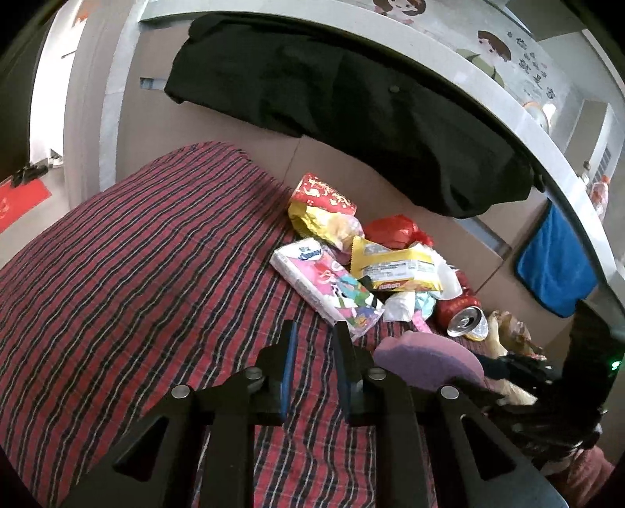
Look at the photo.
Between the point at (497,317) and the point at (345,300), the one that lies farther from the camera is the point at (497,317).
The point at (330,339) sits 20.3 cm from the camera.
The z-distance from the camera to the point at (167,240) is 20.6 cm.
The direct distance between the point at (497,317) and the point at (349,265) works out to 35.8 cm.
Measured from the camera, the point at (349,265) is 30.0 cm away.
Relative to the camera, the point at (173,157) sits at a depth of 29.2 cm.
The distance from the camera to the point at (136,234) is 19.1 cm.
